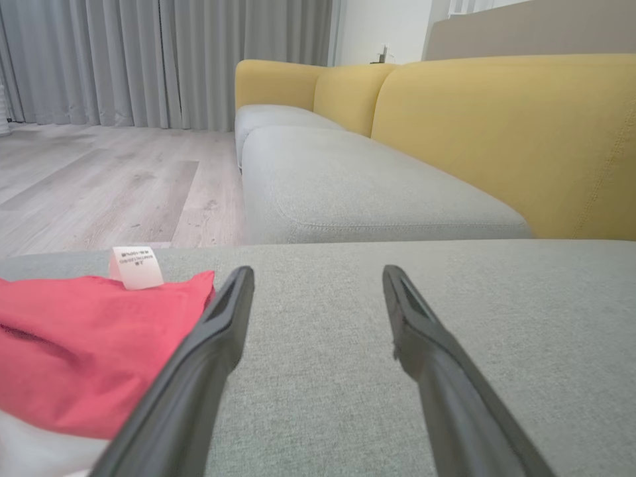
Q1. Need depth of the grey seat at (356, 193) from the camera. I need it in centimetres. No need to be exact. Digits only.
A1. 64

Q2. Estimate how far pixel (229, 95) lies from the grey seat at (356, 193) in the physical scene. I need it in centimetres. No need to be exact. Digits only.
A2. 311

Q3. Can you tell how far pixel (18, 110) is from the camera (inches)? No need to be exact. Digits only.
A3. 113

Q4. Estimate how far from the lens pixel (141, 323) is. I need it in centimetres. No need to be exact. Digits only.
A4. 19

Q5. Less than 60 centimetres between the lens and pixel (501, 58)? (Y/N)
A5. N

